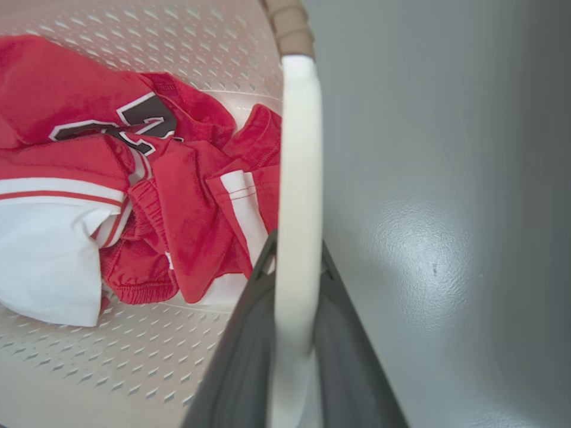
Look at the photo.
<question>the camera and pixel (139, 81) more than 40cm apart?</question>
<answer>No</answer>
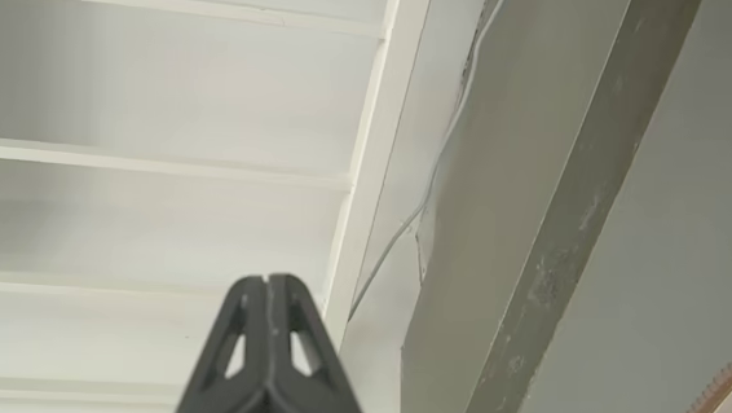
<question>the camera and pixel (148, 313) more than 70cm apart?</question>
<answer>Yes</answer>
